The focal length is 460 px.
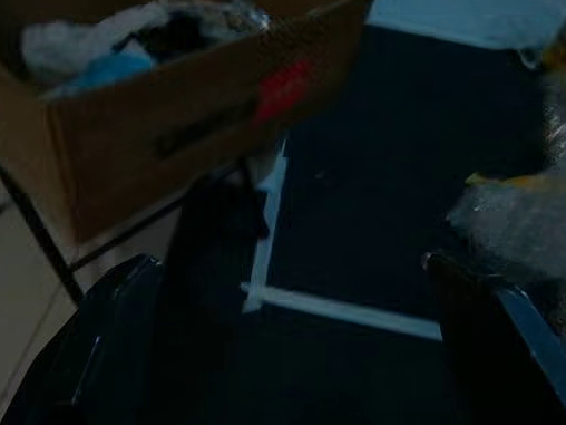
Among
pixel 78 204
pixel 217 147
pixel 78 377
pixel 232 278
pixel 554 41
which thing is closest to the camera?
pixel 78 377

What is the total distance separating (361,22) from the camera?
1.944ft

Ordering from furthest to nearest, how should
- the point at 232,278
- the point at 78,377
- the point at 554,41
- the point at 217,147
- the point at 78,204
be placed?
the point at 554,41 → the point at 232,278 → the point at 217,147 → the point at 78,204 → the point at 78,377

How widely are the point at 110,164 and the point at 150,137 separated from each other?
0.148 feet

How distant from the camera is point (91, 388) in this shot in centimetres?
6.6

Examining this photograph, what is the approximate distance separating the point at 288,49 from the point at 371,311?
569mm

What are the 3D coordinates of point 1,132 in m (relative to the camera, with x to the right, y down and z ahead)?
(-0.271, -0.077, 0.429)

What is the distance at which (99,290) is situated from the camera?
8.4 cm

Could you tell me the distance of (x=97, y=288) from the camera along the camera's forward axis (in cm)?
8.6

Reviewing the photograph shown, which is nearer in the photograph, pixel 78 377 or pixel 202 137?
pixel 78 377

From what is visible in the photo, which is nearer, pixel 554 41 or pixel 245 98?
pixel 245 98

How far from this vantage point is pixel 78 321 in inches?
3.02

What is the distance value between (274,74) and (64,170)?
0.835 ft

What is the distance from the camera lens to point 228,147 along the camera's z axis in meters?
0.547

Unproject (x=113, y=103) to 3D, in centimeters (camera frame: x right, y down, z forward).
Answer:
(-13.8, -8.9, 36.7)

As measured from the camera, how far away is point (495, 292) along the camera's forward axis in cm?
8.3

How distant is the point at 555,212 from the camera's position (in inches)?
12.65

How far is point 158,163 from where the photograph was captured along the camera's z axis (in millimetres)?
464

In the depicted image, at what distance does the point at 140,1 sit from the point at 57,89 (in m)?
0.281

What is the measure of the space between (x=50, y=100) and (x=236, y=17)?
0.324 m

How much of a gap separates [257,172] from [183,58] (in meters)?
0.715

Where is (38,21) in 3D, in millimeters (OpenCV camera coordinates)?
(-313, -244, 571)

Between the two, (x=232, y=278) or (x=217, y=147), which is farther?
(x=232, y=278)
